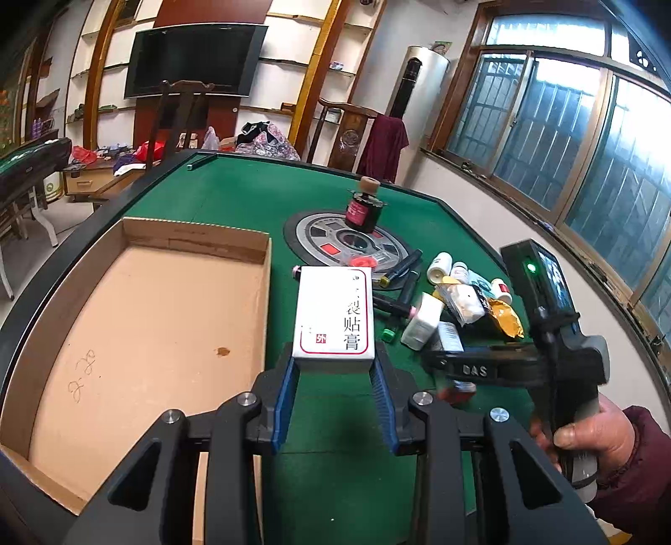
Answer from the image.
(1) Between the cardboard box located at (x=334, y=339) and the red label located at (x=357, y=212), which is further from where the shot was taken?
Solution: red label
